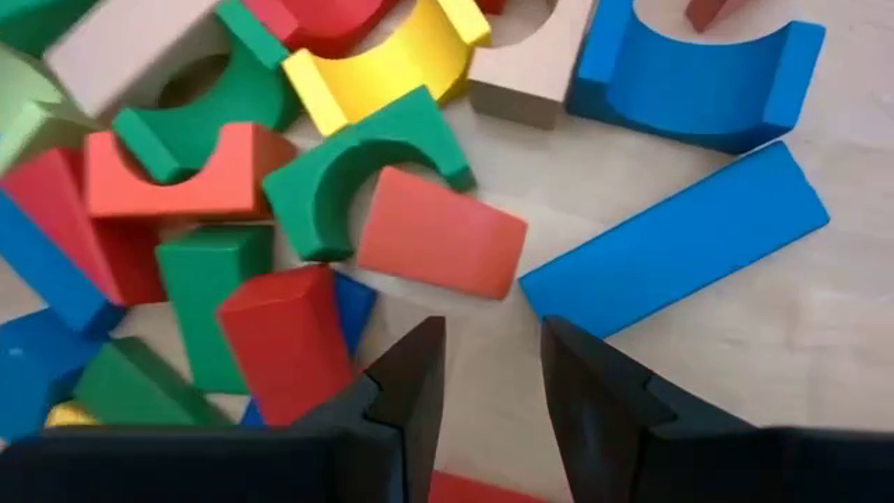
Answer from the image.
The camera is 16.2 centimetres above the table.
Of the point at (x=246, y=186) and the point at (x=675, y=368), the point at (x=675, y=368) is lower.
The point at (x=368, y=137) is 3.0 centimetres above the table.
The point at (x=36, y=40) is 1.7 centimetres above the table.
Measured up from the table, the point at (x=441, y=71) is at 1.5 centimetres.
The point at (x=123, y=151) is 2.7 centimetres above the table.
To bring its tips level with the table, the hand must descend 5.2 centimetres.
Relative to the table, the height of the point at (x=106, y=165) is 2.9 centimetres.
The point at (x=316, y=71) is 2.9 centimetres above the table.
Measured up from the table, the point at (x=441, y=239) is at 2.3 centimetres.
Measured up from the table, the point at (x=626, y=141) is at 0.0 centimetres.
